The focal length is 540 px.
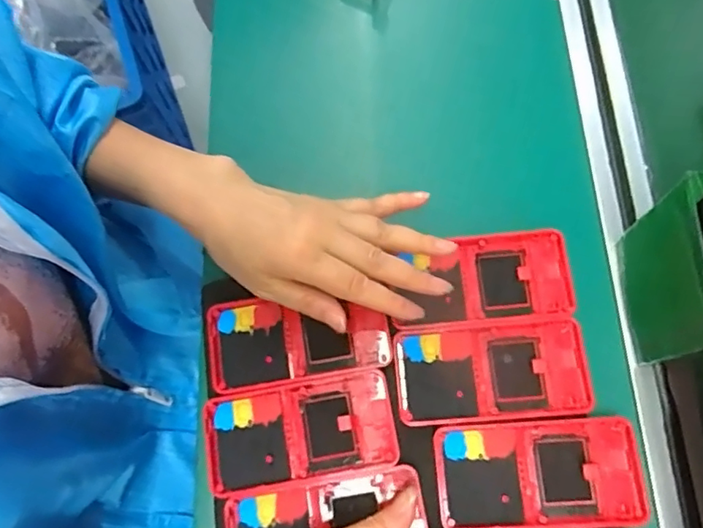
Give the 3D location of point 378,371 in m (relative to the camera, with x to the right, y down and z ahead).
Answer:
(0.018, 0.071, 0.358)

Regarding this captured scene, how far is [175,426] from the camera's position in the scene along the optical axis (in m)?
0.41

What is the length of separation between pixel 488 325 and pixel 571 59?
0.877 feet

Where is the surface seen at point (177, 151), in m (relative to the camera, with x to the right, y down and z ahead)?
(-0.123, -0.079, 0.381)

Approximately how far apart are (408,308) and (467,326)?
53mm

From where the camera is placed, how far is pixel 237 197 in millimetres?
351

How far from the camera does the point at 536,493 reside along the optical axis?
334mm

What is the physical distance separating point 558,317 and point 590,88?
217mm

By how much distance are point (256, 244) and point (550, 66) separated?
1.118 ft

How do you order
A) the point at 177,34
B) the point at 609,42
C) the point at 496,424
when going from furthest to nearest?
the point at 177,34, the point at 609,42, the point at 496,424

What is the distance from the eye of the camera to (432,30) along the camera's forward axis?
586mm

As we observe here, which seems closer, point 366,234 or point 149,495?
point 366,234

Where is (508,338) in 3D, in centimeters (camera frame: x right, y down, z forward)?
(10.7, 5.1, 36.7)

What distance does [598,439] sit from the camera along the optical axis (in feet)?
1.12

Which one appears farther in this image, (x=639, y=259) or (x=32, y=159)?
(x=639, y=259)

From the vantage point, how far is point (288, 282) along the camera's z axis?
1.111 feet

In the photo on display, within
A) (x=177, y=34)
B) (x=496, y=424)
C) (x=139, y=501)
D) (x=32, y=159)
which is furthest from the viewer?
(x=177, y=34)

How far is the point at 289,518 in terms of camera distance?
33.9cm

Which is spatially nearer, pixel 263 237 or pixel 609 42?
pixel 263 237

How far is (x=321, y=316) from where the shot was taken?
33.5 centimetres

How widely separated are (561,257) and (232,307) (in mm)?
233

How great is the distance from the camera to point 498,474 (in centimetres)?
33.8

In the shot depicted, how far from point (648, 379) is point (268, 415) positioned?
0.853 ft
